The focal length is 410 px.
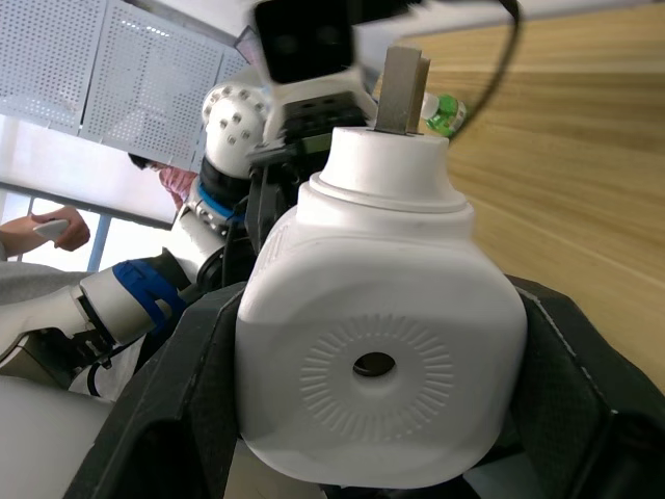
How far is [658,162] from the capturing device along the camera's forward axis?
0.280 m

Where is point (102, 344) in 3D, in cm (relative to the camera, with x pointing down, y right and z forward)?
(7.6, -18.0, 31.5)

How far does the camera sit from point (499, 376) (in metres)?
0.078

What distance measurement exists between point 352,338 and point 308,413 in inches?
0.76

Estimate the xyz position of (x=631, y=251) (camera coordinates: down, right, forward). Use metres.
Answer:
(0.003, 0.210, 0.282)

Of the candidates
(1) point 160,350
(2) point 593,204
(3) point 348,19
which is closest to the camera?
(1) point 160,350

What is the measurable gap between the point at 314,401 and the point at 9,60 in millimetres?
1529

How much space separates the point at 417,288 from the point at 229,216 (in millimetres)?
267

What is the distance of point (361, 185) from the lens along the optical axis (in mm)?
76

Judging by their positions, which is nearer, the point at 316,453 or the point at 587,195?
the point at 316,453

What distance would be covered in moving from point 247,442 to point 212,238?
0.264 m

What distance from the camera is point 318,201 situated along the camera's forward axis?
0.259 ft

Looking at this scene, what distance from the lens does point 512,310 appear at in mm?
74

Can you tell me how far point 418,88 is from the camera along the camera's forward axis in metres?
0.083

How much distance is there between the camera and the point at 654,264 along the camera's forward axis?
268mm

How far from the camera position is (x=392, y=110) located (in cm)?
8.2

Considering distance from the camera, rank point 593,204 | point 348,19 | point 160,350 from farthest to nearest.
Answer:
1. point 593,204
2. point 348,19
3. point 160,350

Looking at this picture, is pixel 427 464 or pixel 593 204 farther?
pixel 593 204

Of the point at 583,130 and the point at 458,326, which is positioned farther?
the point at 583,130

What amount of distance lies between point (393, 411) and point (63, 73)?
149.9 centimetres

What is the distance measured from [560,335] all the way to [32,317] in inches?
13.75

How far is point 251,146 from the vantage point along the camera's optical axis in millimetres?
285

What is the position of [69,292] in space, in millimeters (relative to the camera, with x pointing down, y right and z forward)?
(36, -208, 317)
